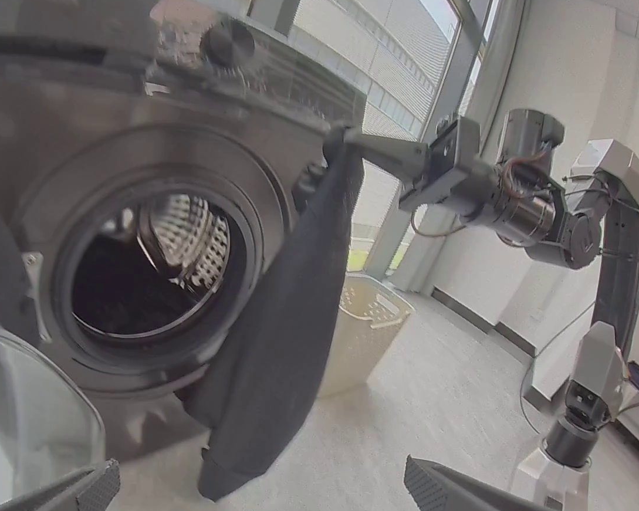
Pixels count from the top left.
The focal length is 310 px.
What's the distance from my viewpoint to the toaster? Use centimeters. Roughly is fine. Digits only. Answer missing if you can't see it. missing
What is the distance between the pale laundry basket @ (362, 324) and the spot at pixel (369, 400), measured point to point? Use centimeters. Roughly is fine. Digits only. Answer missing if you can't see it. 40
